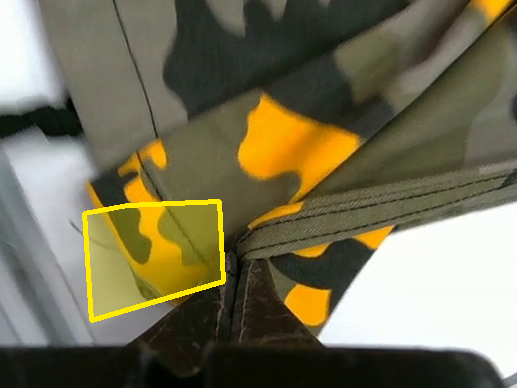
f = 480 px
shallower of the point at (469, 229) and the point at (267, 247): The point at (267, 247).
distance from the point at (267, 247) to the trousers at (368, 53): 82 millimeters.
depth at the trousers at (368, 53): 179 millimeters.
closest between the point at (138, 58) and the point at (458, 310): The point at (138, 58).
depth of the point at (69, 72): 153 millimeters.
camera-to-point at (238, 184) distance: 175 millimeters.
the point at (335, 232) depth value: 167 millimeters.
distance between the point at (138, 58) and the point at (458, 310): 192 millimeters.
